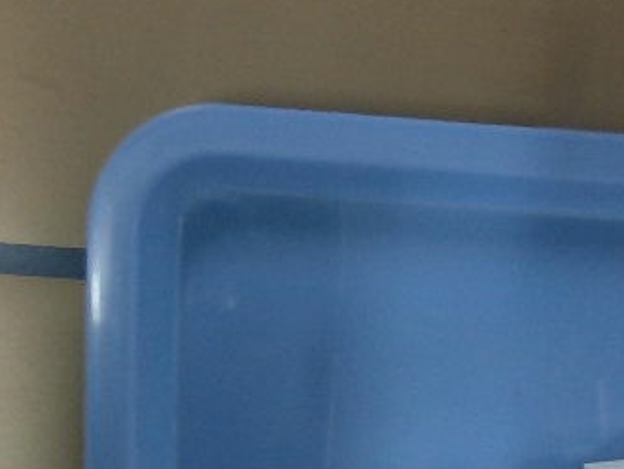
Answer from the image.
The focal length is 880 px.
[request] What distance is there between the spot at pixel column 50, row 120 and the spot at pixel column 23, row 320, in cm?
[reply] About 6 cm.
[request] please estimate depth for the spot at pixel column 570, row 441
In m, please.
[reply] About 0.30 m.
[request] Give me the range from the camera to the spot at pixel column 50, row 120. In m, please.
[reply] About 0.28 m.
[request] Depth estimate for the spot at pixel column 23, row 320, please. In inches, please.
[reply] About 11 in.
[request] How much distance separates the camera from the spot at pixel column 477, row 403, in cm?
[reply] About 29 cm.
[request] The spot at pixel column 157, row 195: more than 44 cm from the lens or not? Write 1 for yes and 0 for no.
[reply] 0
